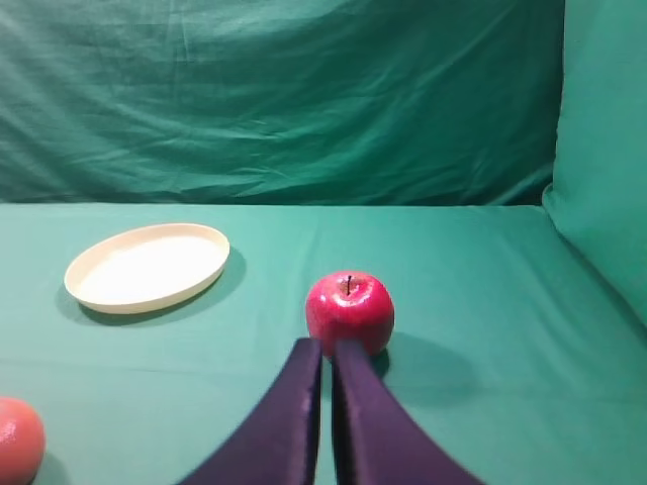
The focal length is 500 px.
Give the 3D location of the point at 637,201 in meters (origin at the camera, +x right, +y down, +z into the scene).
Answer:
(0.282, -0.029, 0.451)

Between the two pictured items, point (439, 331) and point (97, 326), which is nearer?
point (439, 331)

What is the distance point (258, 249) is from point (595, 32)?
17.69 inches

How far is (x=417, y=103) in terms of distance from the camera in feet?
2.27

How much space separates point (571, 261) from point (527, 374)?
0.20 metres

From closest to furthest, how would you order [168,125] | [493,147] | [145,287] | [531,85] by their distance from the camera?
[145,287], [531,85], [493,147], [168,125]

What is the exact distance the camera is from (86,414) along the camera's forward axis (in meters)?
0.42

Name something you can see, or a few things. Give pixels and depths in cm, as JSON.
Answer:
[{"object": "shallow pale yellow plate", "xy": [148, 267], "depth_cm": 61.8}, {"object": "glossy crimson apple", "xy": [351, 310], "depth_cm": 41.2}]

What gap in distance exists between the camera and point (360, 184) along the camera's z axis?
0.76 metres

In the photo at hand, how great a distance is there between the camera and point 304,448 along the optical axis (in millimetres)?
75

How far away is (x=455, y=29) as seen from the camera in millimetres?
642

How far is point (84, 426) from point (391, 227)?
0.42 meters

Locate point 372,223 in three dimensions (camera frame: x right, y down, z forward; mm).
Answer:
(69, -14, 683)

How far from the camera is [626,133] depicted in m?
0.47

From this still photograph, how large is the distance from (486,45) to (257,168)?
36.5 centimetres

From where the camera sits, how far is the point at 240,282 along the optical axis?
22.64 inches

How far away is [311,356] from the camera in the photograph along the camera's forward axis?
10.4 cm
